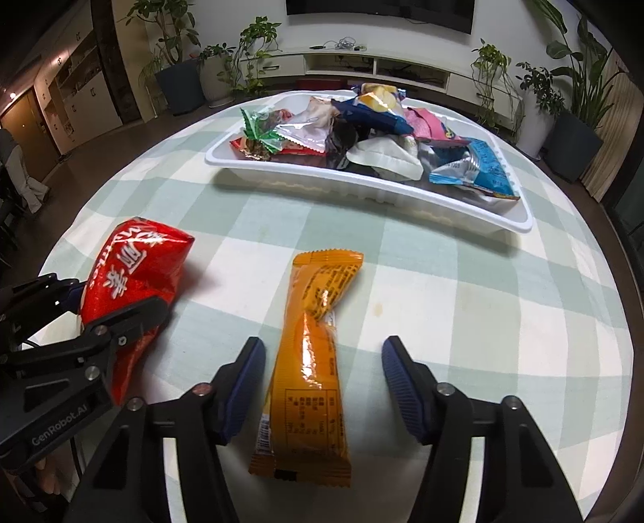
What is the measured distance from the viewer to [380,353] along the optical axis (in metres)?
0.123

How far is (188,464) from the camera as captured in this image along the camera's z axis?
4.3 cm

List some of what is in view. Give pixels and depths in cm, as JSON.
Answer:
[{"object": "white tray", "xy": [362, 188], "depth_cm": 16.5}, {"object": "orange snack bar", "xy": [310, 357], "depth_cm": 9.7}]

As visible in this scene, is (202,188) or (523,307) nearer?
(523,307)

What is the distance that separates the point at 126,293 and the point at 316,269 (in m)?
0.107

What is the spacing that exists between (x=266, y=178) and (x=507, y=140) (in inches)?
75.39

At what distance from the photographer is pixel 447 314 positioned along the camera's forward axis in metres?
0.133

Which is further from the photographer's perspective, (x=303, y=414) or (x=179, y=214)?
(x=179, y=214)

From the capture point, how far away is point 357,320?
134 mm

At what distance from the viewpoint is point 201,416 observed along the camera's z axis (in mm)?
62

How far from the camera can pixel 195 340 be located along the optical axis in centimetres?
12.7

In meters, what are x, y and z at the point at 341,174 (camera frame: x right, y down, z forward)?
(0.012, -0.070, 0.156)

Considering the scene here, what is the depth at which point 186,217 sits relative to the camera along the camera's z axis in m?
0.181

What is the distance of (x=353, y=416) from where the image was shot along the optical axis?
0.348ft

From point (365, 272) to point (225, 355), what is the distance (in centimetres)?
9.6

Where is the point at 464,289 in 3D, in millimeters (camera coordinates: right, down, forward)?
(92, 7, 142)

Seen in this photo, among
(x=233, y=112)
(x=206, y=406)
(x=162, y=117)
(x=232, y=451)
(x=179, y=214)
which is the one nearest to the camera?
(x=206, y=406)

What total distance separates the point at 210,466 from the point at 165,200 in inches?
9.09
